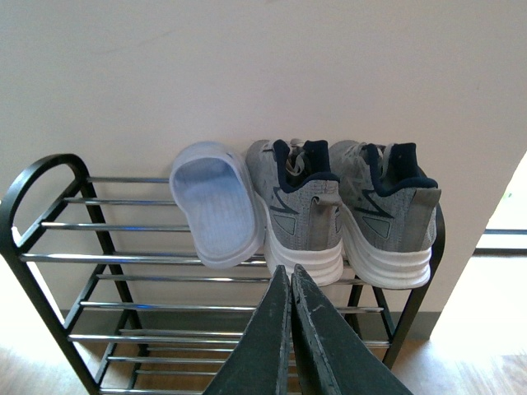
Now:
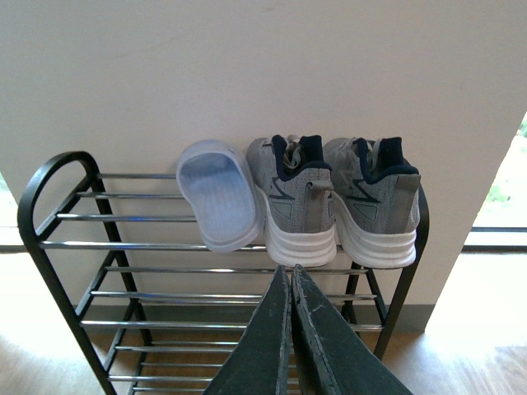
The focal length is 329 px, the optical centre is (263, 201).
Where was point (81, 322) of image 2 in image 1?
[69, 335]
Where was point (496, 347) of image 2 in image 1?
[503, 356]
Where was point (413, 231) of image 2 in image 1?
[429, 249]
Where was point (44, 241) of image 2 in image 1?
[26, 253]
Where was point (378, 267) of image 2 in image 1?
[389, 287]
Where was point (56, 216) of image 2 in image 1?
[40, 224]
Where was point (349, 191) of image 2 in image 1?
[358, 202]
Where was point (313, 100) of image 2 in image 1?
[317, 100]
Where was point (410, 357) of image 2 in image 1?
[415, 366]
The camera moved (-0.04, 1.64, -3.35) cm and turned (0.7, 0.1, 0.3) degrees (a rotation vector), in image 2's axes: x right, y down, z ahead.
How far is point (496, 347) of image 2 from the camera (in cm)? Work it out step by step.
Same point in image 1: (503, 356)
Lens distortion: small
With the camera's turn undone = (503, 356) rotated by (-0.7, -0.1, -0.3) degrees = (504, 359)
Shift in y = 359 − 347 = 12 px
Pixels from centre = 359 − 201 = 158 px
Depth = (focal length × move down − pixels from centre × move ahead) ÷ shift = (329 × 1.64 − 158 × (-3.35)) ÷ 12 = (539.56 − (-529.3)) ÷ 12 = 1068.86 ÷ 12 = 89.1 cm
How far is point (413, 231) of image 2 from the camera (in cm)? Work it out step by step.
Same point in image 1: (429, 249)
Lens distortion: small
With the camera's turn undone = (429, 249) rotated by (-0.7, -0.1, -0.3) degrees = (429, 252)
Shift in y = 252 − 231 = 21 px
Pixels from centre = 252 − 201 = 51 px
Depth = (focal length × move down − pixels from centre × move ahead) ÷ shift = (329 × 1.64 − 51 × (-3.35)) ÷ 21 = (539.56 − (-170.85)) ÷ 21 = 710.41 ÷ 21 = 33.8 cm
